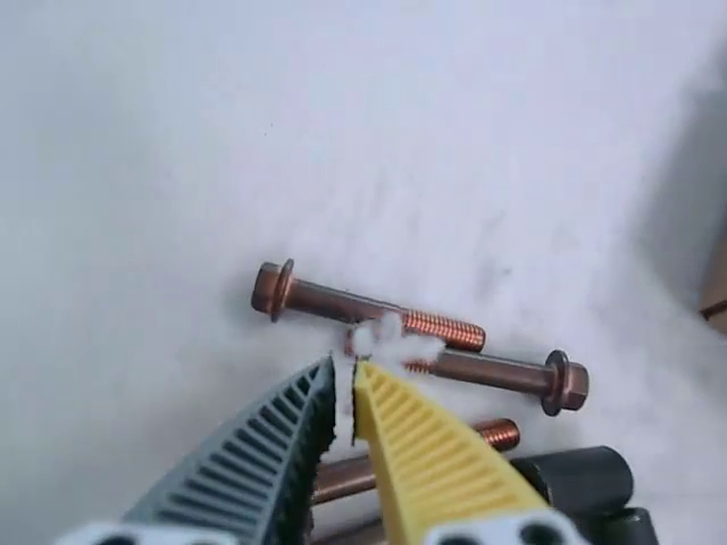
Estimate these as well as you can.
distance the point at column 89, row 212 and the black sleeve near column 574, row 470
a) 0.11 m
b) 0.17 m
b)
Is the camera closer to the black sleeve near column 574, row 470 than to the point at column 324, row 277?
a) No
b) Yes
b)
Can you tell how far the point at column 193, row 100 is from the camera?
a) 0.12 m
b) 0.19 m
c) 0.29 m
b)
